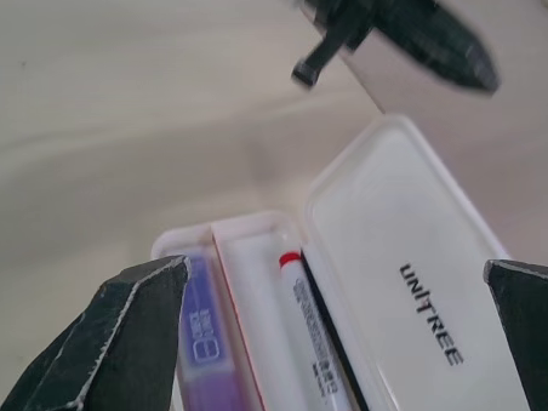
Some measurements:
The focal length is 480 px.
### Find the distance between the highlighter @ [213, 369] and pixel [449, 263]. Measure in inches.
About 4.8 inches

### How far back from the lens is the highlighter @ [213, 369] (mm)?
About 231 millimeters

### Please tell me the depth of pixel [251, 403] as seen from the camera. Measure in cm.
About 22.8 centimeters

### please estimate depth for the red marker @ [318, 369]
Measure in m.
About 0.237 meters

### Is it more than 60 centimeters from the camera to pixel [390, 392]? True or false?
False

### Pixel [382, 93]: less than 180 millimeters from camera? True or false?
False

